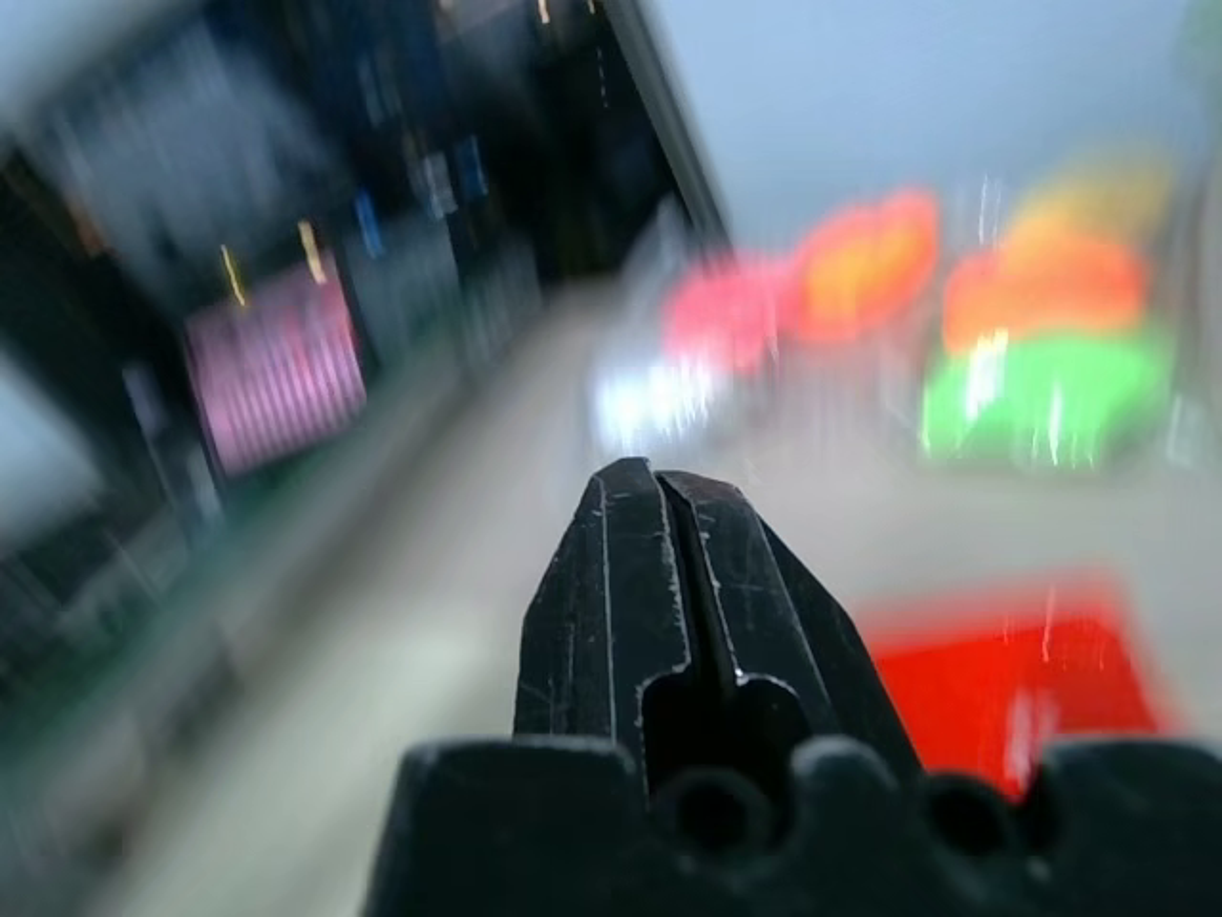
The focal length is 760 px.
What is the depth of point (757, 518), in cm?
7.8
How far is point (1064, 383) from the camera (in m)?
0.319
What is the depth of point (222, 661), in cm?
43.7
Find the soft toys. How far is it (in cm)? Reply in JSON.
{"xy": [863, 272], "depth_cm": 45.8}
